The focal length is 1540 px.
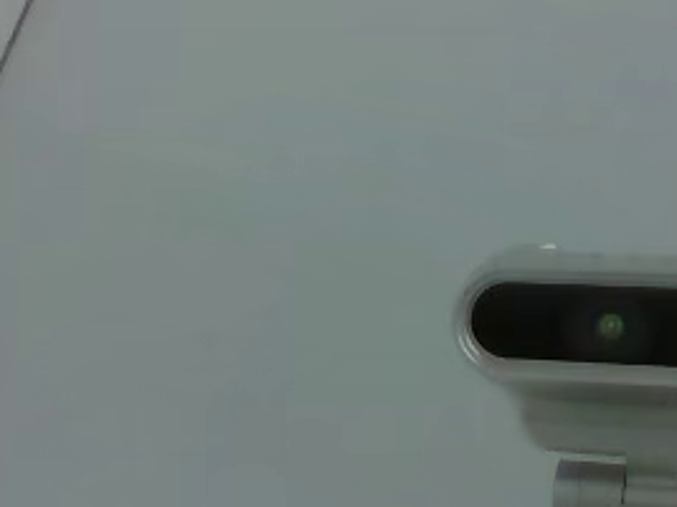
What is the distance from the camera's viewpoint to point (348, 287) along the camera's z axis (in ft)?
2.46

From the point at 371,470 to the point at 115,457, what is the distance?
12.8cm

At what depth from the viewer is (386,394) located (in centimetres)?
73.9

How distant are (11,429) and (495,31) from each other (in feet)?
1.01

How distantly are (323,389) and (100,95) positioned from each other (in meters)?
0.19

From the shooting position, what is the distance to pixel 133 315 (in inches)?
30.18

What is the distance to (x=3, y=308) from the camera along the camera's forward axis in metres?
0.78

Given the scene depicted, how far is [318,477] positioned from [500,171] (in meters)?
0.17

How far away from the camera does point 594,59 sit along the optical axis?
0.74 metres

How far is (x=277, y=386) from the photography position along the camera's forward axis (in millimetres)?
749

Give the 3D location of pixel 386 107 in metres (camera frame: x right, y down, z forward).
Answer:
(0.023, -0.071, 0.757)

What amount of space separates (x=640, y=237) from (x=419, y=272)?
0.10 m

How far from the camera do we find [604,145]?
0.73 metres

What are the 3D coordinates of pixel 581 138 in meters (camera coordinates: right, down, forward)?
(0.115, -0.054, 0.738)

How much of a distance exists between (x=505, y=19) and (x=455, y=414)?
0.627 feet

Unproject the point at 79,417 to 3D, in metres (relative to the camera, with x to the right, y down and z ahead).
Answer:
(-0.129, 0.081, 0.764)

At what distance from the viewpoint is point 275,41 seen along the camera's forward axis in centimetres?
77.2

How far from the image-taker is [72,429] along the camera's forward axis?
2.505ft
